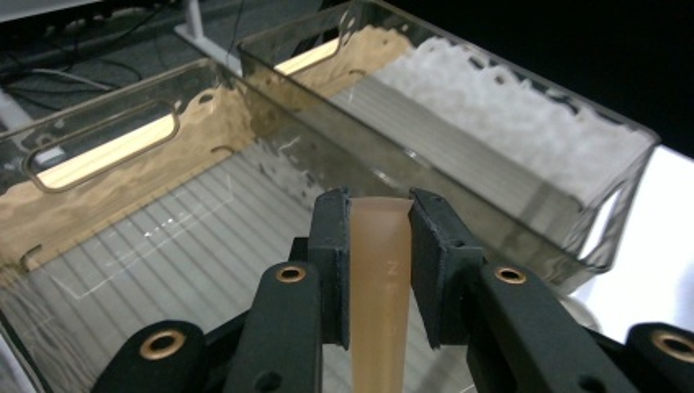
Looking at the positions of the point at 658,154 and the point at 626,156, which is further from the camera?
the point at 658,154

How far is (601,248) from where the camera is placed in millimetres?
184

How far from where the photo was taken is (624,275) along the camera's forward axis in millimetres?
255

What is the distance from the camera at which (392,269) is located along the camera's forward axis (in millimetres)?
90

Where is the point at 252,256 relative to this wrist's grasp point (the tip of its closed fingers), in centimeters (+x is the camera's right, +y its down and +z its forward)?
(-6.9, 3.1, 11.2)

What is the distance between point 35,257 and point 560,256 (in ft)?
0.93

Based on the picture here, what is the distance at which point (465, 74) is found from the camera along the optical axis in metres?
0.31

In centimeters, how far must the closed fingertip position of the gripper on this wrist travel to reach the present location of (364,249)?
2.4

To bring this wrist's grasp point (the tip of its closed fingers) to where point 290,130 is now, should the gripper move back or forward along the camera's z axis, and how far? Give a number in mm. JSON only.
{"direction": "forward", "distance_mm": 105}

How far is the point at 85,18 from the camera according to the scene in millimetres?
1515

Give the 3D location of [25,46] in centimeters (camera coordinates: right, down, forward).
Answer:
(-126.4, -58.8, 138.9)

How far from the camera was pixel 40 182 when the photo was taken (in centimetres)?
19.2

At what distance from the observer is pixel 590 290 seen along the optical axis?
244 mm

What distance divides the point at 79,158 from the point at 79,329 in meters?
0.10

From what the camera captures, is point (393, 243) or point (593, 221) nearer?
point (393, 243)

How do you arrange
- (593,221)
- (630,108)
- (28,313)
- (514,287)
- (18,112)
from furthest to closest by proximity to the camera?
(18,112)
(630,108)
(593,221)
(28,313)
(514,287)

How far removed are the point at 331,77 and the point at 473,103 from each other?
0.14 metres

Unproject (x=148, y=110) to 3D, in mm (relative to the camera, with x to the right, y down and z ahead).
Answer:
(-124, -53, 220)

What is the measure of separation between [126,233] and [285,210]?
0.10 meters

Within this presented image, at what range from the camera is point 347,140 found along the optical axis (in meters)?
0.21

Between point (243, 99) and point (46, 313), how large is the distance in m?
0.17

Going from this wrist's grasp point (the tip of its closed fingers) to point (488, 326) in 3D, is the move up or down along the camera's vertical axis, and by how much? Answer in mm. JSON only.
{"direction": "down", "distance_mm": 17}

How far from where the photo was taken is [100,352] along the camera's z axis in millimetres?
181

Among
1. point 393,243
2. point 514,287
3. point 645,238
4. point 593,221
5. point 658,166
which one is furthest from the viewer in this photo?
point 658,166

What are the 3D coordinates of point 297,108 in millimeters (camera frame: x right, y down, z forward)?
(-33, -58, 235)

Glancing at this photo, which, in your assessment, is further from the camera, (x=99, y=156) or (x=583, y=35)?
(x=583, y=35)

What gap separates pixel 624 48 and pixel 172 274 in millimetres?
593
